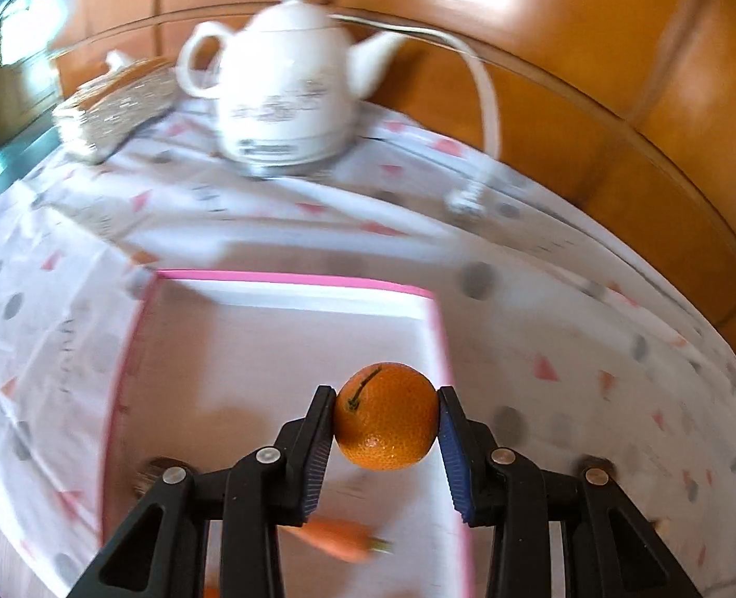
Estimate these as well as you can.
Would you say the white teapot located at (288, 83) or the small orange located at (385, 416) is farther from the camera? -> The white teapot.
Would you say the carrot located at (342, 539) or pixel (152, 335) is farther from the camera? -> Pixel (152, 335).
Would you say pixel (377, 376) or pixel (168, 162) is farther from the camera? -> Pixel (168, 162).
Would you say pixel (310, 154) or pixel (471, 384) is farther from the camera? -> Pixel (310, 154).
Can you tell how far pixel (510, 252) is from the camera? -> 25.0 centimetres.
